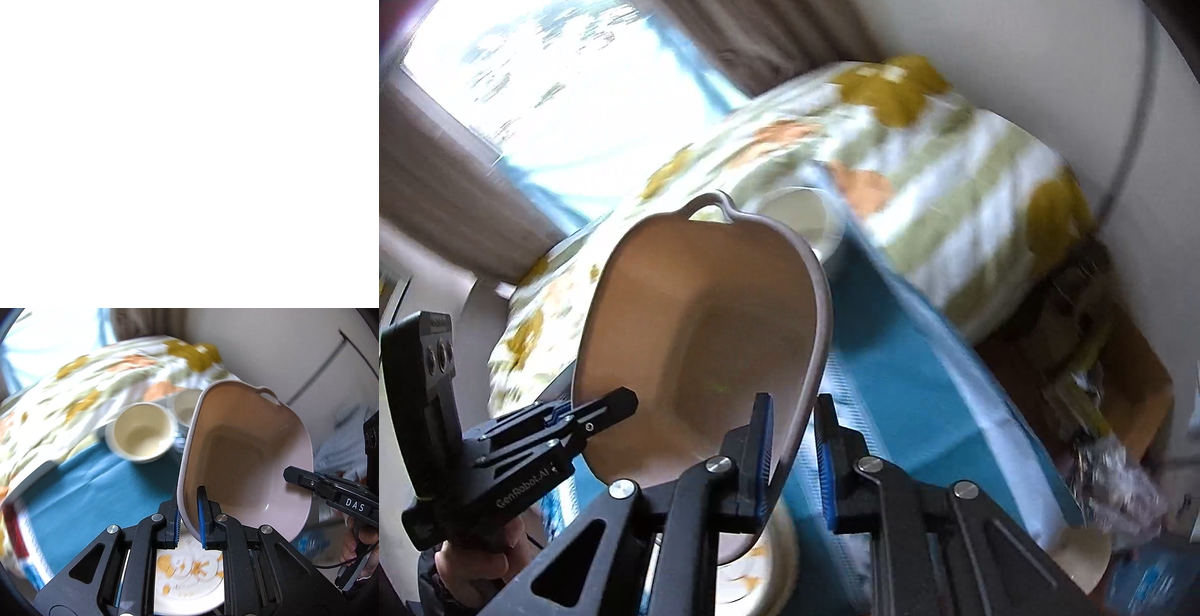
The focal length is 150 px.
Depth estimate for the teal cloth near column 94, row 487, please.
A: 22.5 cm B: 44.1 cm C: 11.5 cm D: 86.3 cm
A
Quick one: depth of the cream bowl near column 141, row 433?
A: 17.6 cm B: 26.8 cm
B
Please report the distance between the lens and the white bowl near column 183, row 407.
A: 30.5 cm B: 19.0 cm
A
Say how far the cream bowl near column 141, row 433 is from the teal cloth near column 94, row 487.
A: 14.0 cm B: 6.4 cm C: 30.4 cm D: 2.9 cm
A
What's the camera depth reading for the flowered blanket near column 99, row 383?
A: 54.3 cm B: 89.9 cm
A
Tell me: the spot at pixel column 115, row 358 or the loop handle near column 269, row 391, which is nearer the camera?
A: the loop handle near column 269, row 391 B: the spot at pixel column 115, row 358
A
If I'm looking through this camera, how far away is the spot at pixel column 221, row 524?
A: 13.0 cm B: 23.6 cm C: 7.2 cm
C
